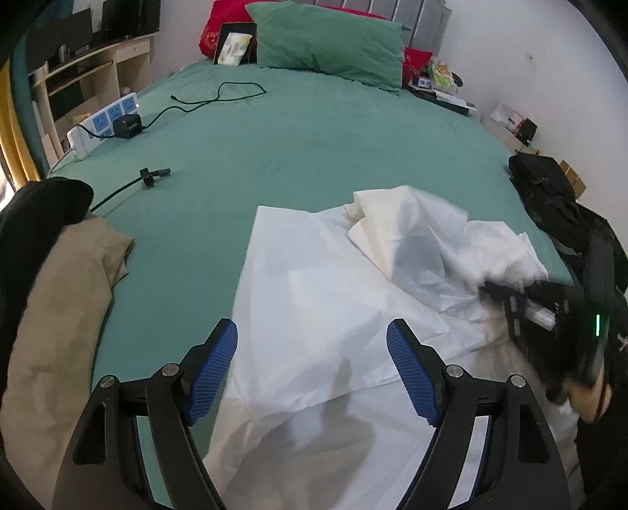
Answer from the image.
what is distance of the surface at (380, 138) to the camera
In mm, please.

Approx. 436 millimeters

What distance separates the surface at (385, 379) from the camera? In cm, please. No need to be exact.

Approx. 17 centimeters

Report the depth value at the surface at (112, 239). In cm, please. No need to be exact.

Approx. 18 centimeters

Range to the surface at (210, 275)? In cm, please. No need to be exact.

Approx. 21 centimeters

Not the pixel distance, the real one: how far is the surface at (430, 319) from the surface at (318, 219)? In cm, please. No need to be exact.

Approx. 15 centimeters

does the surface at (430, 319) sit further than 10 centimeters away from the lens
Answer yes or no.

Yes

